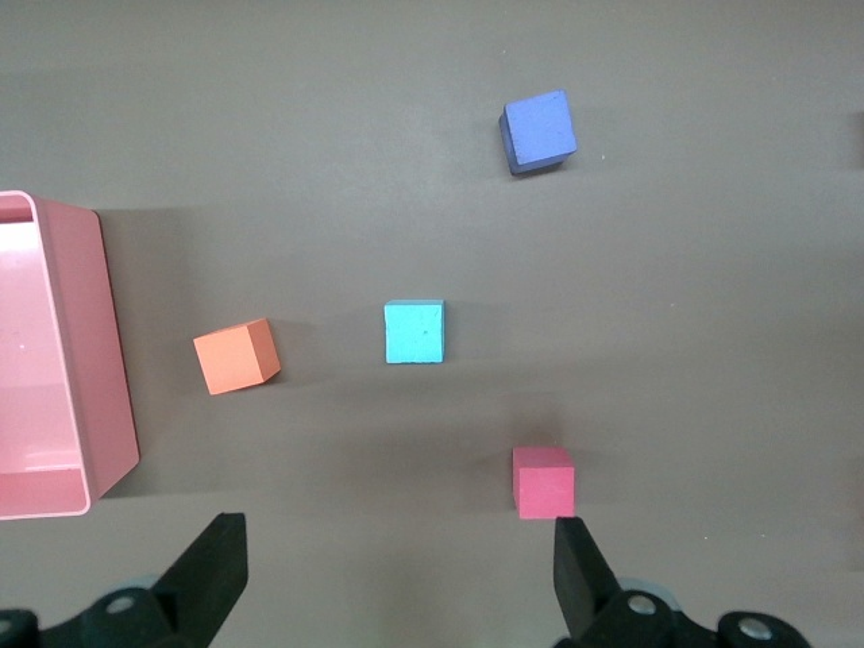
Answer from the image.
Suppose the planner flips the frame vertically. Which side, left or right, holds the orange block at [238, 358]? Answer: left
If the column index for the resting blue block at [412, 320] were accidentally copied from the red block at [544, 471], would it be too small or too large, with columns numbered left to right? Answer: too large
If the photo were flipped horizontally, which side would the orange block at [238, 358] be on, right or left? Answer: right
